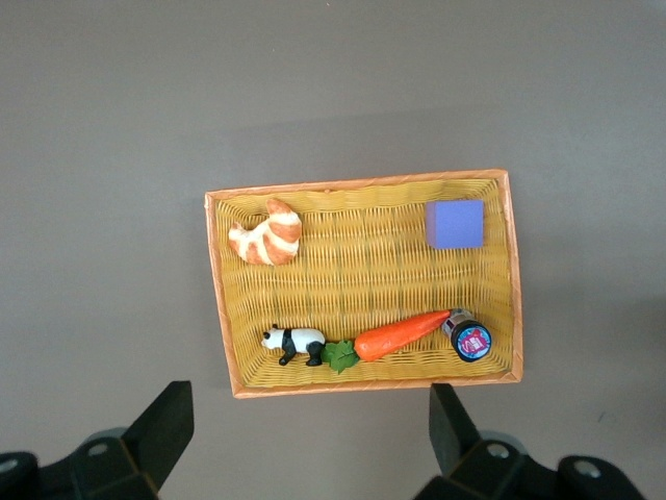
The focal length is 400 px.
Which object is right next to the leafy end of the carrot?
The toy panda

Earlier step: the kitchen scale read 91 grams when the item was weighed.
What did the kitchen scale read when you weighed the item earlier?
91 grams

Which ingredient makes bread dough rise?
Yeast

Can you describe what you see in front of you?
A yellow wicker basket on a grey surface holds a croissant, a purple block, a toy panda, a carrot and a small jar with a black lid, with dark gripper parts at the bottom edge.

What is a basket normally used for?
It is normally used for holding, storing or carrying things.

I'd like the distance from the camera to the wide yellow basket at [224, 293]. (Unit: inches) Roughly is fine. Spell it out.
Twenty-two inches

